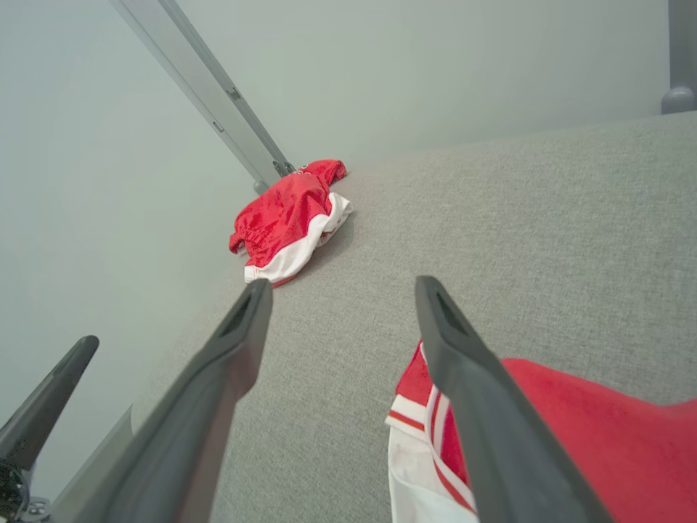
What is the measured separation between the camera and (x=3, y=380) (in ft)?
2.388

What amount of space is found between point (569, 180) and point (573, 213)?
46 millimetres

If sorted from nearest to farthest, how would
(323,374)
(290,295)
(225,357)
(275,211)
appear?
(225,357)
(323,374)
(290,295)
(275,211)

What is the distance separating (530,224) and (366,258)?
0.152 m

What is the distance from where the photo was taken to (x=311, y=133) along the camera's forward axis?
3.320 ft

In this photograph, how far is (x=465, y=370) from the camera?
0.080 m

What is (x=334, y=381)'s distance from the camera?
29.3 centimetres

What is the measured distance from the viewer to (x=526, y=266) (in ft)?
0.892

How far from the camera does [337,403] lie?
0.279 m

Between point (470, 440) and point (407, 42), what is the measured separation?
0.760 m

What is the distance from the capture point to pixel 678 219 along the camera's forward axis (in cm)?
23.9

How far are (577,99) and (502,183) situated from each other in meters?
0.389

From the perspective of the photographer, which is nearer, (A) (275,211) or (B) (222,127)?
(A) (275,211)

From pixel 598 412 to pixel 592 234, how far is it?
5.49 inches

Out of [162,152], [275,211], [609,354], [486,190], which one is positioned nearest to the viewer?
[609,354]

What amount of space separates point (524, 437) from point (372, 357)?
22.8 cm

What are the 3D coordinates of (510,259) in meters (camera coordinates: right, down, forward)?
(0.125, -0.001, 0.283)

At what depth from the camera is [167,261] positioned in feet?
3.192

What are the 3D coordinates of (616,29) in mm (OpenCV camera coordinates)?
(379, -328, 505)

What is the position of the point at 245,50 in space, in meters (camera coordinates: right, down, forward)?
(-0.264, -0.545, 0.902)

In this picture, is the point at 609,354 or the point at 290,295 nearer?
the point at 609,354

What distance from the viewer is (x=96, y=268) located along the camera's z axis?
0.843 m

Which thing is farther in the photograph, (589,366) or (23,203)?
(23,203)
